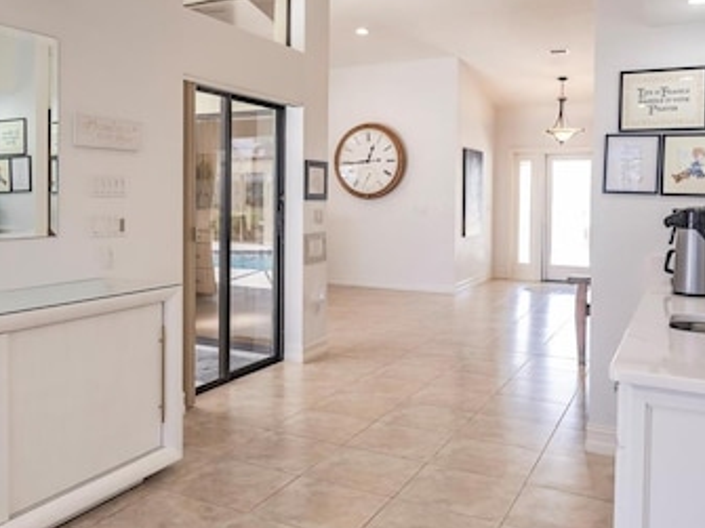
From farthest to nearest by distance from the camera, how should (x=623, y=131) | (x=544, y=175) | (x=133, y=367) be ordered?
(x=544, y=175) > (x=623, y=131) > (x=133, y=367)

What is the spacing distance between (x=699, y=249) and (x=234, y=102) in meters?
3.02

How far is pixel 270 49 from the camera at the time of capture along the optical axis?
4805 mm

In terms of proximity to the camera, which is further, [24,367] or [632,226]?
[632,226]

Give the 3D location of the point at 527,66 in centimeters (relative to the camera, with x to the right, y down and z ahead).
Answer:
(214, -246, 875)

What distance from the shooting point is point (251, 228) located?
16.7ft

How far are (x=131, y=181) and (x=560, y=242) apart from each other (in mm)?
8801

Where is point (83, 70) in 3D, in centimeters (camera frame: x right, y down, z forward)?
(-128, -92, 314)

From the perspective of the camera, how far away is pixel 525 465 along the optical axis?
3438mm

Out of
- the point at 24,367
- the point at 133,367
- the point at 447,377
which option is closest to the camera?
the point at 24,367

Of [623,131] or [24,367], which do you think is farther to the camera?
[623,131]

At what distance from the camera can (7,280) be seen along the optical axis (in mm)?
2823

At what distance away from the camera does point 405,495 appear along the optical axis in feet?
9.97

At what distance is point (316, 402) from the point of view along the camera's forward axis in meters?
4.33

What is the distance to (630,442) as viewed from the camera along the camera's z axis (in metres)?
1.63

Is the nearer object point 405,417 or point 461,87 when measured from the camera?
point 405,417

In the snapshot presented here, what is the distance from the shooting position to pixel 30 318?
241 cm

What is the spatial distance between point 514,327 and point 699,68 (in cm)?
385

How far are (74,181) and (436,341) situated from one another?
383cm

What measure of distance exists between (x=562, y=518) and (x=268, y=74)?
3.30 metres

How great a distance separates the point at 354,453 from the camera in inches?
138

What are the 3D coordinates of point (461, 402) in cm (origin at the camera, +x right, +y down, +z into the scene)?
(65, 84, 442)

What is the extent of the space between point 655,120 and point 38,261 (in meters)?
3.02
